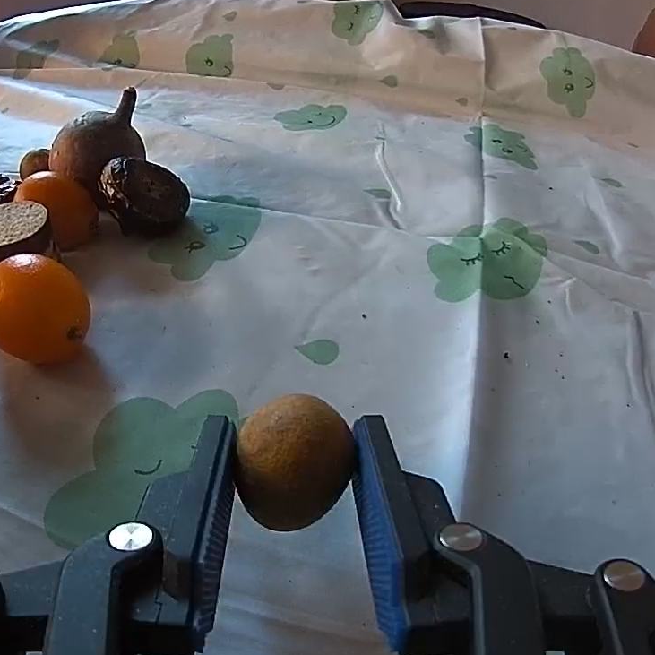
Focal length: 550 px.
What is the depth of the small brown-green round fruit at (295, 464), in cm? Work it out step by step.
True span ≈ 2.7 cm
Endpoints: (295, 394), (295, 529)
Apparent span = 529 - 394 = 135 px
Distance = focal length · true span / apparent span = 550 · 2.7 / 135 = 11.0 cm
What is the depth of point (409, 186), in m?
0.265
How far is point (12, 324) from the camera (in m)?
0.155
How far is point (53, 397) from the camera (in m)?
0.158
